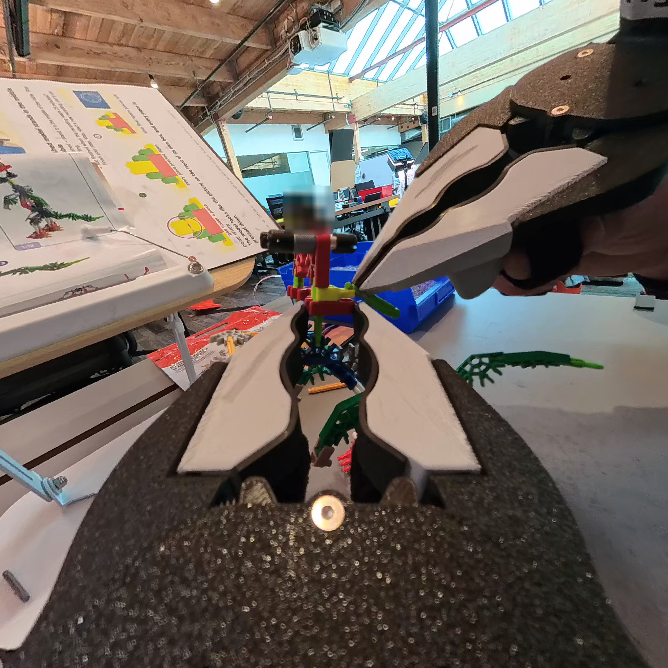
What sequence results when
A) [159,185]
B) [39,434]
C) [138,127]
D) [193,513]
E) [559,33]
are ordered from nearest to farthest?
[193,513], [159,185], [138,127], [39,434], [559,33]

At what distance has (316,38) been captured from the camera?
137.83 inches

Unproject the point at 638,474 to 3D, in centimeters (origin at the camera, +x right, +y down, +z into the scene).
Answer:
(21.1, 9.7, 19.4)

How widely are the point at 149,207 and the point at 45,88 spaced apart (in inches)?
7.18

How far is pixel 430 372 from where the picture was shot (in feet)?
0.292

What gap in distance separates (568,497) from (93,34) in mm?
6507

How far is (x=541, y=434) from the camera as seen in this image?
236 mm

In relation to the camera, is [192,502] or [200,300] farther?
[200,300]

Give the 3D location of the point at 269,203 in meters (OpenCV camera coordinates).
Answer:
(-0.643, -1.302, 2.794)

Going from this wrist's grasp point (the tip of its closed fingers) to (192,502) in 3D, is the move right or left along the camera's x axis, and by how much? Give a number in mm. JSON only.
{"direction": "left", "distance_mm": 29}

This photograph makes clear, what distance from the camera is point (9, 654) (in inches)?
6.57

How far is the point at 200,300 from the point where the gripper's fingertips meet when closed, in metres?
0.155

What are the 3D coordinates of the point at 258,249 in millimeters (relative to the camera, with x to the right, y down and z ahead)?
(-79, -89, 293)

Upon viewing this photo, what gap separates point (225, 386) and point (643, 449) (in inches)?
11.81

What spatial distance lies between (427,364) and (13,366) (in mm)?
243

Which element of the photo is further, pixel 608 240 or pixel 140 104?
pixel 140 104

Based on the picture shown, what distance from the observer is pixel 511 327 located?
15.52 inches

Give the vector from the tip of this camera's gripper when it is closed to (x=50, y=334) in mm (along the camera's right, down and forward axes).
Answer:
(-181, 16, 27)

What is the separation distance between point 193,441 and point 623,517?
0.255 meters

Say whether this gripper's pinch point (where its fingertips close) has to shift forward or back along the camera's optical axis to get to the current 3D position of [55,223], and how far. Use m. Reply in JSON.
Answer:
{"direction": "forward", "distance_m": 0.069}

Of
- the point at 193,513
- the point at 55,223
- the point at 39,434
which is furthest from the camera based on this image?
the point at 39,434

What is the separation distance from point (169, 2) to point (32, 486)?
564.5 centimetres

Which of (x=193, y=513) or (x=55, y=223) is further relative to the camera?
(x=55, y=223)

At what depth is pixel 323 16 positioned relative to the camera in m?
3.457

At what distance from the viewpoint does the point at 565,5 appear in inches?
171.29

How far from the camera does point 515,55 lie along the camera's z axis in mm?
4939

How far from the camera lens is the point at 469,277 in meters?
0.141
